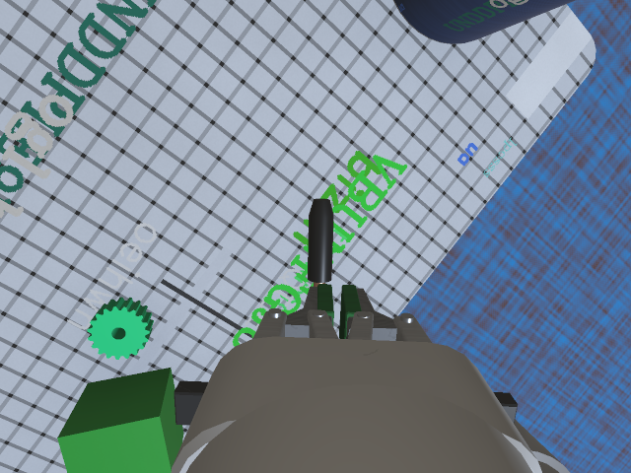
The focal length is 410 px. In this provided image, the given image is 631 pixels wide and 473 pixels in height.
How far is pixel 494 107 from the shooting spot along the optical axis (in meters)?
0.199

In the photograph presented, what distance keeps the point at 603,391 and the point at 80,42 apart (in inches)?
13.22

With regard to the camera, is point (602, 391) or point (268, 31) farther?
point (602, 391)

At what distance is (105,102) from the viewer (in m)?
0.163

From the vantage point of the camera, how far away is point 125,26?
6.25 inches

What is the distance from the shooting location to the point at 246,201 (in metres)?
0.184

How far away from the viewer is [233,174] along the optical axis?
0.590ft

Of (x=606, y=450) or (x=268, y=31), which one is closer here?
(x=268, y=31)

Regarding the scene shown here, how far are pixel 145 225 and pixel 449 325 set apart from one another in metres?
0.161

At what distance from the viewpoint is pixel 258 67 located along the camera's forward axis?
172mm

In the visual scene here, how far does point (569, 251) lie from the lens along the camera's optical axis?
9.00 inches

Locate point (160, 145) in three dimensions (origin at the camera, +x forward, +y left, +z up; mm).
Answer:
(171, 64, 38)

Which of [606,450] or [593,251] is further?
[606,450]

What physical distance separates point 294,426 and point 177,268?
5.38 inches

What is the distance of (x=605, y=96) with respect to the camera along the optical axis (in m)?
0.212

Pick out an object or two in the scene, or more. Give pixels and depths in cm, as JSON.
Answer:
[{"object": "cube", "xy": [123, 426], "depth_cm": 15.6}, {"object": "plug", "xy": [320, 241], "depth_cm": 18.3}, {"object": "gear", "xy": [118, 337], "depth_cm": 17.5}]

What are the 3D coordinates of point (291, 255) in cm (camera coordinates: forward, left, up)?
(19.4, 1.1, -0.9)

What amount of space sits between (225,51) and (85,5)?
53 millimetres
